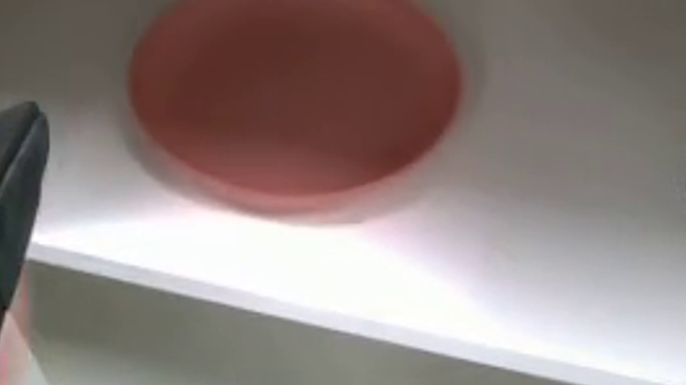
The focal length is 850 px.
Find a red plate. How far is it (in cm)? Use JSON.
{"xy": [294, 68], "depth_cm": 42.1}
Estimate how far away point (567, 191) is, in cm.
39.3
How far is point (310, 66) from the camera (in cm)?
42.2
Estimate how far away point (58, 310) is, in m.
0.67
